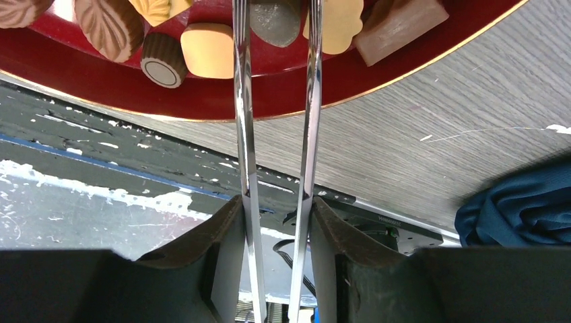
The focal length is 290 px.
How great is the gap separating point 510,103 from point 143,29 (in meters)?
0.21

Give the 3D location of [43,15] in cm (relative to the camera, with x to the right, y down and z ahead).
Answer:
(-11.3, -7.1, 13.7)

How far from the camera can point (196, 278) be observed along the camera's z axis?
0.199ft

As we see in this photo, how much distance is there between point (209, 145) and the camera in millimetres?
225

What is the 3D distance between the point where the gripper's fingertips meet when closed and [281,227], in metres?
0.20

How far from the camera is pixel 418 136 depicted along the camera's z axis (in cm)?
20.9

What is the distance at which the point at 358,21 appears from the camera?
0.12m

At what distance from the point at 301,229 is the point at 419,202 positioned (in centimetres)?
21.0

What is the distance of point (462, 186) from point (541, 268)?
26.9 cm

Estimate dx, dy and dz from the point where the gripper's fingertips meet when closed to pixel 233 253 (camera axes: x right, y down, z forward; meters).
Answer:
(-0.014, 0.014, -0.044)

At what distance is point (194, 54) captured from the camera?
0.14 meters

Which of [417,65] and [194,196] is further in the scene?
[194,196]

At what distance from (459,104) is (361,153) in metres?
0.07

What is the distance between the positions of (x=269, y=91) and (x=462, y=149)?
159 millimetres

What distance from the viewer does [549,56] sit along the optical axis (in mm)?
152

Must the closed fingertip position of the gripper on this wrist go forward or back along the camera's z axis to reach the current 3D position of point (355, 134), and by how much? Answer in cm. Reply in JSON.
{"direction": "forward", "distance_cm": 5.9}

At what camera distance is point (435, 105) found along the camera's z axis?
0.601 ft

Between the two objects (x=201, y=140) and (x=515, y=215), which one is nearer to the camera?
(x=201, y=140)

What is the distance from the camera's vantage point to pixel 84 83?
14.9cm

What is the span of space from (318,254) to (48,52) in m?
0.16

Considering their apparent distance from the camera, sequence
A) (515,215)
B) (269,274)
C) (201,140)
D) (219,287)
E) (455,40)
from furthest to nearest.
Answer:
(269,274)
(515,215)
(201,140)
(455,40)
(219,287)

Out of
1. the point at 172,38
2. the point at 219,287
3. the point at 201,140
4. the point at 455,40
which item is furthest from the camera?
the point at 201,140

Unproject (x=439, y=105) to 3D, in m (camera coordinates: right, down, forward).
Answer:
(0.100, -0.038, 0.183)

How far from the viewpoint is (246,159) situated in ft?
0.39

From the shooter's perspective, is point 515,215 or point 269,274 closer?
point 515,215

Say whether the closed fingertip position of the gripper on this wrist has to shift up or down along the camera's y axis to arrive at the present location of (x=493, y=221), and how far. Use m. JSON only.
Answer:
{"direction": "down", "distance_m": 0.032}

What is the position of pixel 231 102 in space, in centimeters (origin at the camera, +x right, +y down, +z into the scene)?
(-2.8, -3.5, 16.1)
